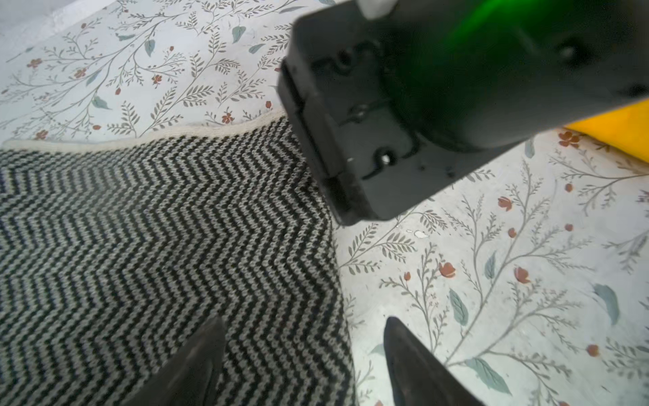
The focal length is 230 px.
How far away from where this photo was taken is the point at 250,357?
0.166 metres

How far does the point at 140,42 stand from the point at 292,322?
381 mm

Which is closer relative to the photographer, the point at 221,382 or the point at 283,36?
the point at 221,382

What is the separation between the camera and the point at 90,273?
0.195 metres

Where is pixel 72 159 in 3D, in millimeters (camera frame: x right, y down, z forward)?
(-254, -42, 242)

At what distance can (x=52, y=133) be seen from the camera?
0.258 metres

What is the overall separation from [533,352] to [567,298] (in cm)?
4.7

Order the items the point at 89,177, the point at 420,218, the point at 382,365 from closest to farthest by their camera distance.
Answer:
1. the point at 382,365
2. the point at 420,218
3. the point at 89,177

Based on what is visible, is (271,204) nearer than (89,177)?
Yes

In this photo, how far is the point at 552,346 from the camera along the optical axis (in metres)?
0.156

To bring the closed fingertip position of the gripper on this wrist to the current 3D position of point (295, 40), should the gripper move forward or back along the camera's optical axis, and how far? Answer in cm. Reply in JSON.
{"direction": "back", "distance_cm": 1.9}

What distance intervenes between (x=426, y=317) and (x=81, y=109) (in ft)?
1.354

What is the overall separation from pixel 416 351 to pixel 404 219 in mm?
133

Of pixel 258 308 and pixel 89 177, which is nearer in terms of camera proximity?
pixel 258 308

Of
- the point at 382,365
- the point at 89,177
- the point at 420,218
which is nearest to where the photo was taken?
the point at 382,365

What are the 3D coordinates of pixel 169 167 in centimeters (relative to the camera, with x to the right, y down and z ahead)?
(-14.2, -3.2, 22.9)

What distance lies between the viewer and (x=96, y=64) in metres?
0.295

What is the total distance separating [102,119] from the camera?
0.260 m

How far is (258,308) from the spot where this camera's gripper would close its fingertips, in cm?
9.5

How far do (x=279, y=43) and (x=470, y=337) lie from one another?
0.337 m

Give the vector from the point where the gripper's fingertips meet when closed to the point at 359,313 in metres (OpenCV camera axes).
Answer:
(0.037, 0.029, 0.076)

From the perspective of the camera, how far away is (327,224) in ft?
0.643

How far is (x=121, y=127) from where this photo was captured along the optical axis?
25.4 centimetres

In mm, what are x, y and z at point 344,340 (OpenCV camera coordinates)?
(25, 95, 165)

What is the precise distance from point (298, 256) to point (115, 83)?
0.305 m

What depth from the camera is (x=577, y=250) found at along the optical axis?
0.576ft

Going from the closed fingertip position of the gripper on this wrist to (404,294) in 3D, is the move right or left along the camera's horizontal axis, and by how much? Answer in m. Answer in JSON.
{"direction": "right", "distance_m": 0.071}
